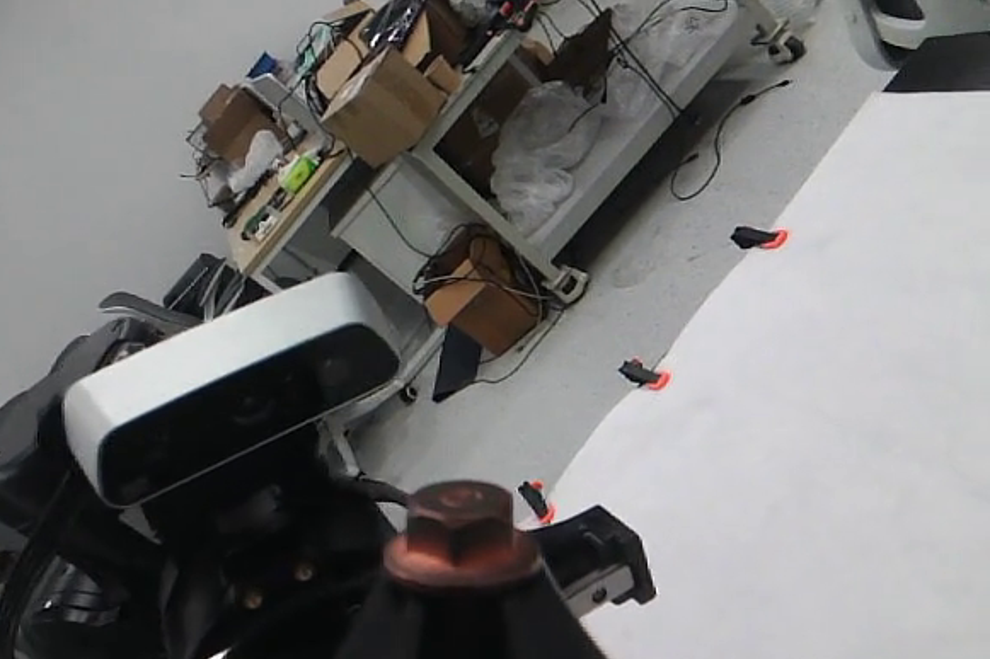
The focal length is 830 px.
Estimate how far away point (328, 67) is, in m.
2.44
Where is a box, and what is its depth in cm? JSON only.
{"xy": [382, 113], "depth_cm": 205.3}
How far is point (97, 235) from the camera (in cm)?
351.5
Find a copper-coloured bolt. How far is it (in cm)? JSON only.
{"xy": [462, 540], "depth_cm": 9.8}
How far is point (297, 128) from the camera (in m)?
3.22
